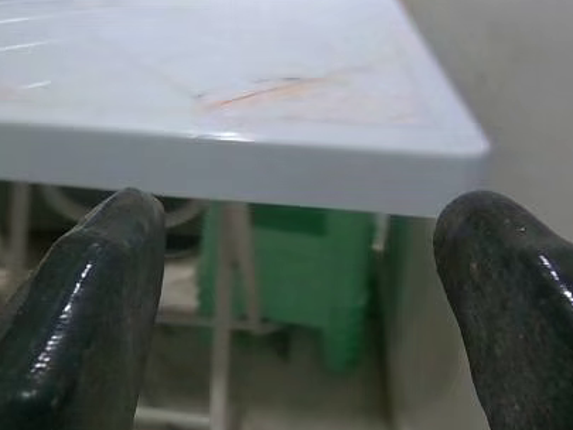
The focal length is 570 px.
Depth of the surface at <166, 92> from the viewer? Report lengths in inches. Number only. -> 15.0
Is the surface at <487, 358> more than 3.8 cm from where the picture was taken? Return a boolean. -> True
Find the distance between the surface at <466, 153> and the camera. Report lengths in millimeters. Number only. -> 313
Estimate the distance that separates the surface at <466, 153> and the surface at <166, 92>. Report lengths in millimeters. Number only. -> 198
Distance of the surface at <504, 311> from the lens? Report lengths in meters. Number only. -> 0.080
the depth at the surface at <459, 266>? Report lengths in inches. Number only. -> 3.7
